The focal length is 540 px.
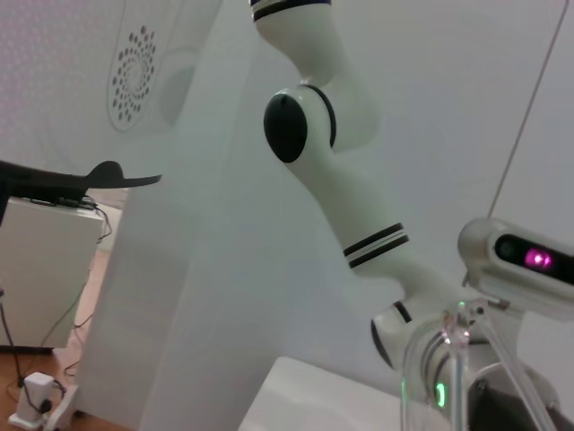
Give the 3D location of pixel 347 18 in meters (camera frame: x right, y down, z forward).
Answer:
(0.074, -0.269, 0.740)

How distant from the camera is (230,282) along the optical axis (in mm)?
772

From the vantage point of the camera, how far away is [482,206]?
74.7 centimetres

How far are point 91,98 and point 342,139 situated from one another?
9.28 inches

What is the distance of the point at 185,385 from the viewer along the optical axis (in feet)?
2.593

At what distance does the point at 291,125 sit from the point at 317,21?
8.2 cm

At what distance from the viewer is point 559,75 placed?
28.31 inches

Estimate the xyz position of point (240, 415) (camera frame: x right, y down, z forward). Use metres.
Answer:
(-0.075, 0.285, 0.785)

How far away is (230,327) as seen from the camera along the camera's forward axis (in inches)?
30.60

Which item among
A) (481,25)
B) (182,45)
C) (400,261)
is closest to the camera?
(182,45)

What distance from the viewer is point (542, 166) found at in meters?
0.734

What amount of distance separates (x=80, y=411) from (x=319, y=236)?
1.089 meters

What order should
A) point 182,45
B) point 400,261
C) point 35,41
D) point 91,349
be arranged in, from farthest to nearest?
1. point 91,349
2. point 400,261
3. point 182,45
4. point 35,41

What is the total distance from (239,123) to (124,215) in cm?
74.7

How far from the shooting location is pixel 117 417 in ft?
4.817

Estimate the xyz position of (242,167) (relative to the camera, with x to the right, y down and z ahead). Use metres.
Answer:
(-0.070, -0.069, 0.755)

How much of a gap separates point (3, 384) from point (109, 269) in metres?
0.510

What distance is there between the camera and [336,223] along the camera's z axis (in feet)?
1.331

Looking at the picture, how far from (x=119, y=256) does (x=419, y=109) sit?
940 mm

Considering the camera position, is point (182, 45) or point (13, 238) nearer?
point (182, 45)

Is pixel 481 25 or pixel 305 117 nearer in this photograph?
pixel 305 117

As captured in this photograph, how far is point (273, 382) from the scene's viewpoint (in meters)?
0.676

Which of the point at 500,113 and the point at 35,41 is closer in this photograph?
the point at 35,41
